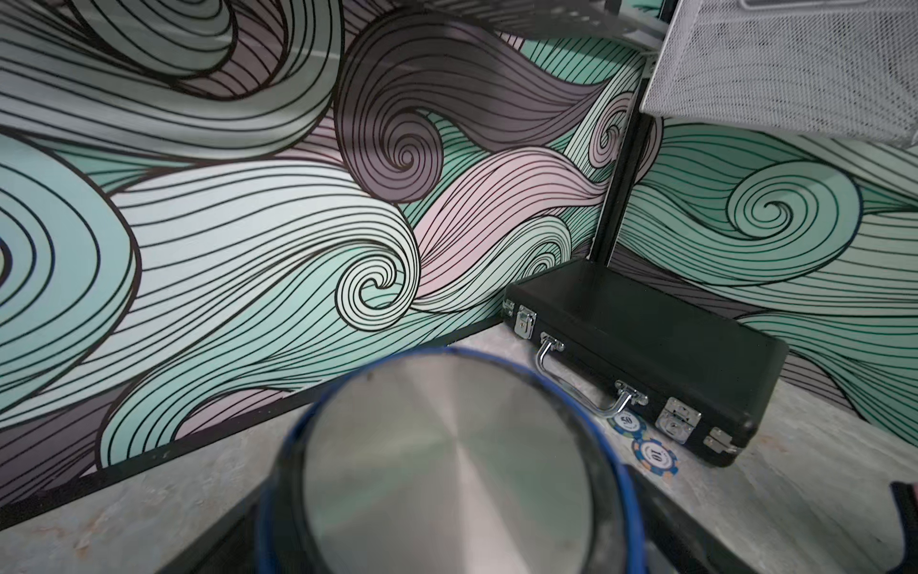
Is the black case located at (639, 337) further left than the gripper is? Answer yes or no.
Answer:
no
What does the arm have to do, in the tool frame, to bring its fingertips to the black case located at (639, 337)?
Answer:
right 8.7 in, down 5.1 in, forward 10.0 in
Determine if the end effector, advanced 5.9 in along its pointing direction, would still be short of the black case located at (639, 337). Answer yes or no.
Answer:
yes
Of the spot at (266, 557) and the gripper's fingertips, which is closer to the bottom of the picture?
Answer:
the spot at (266, 557)
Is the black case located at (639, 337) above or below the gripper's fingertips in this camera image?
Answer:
above
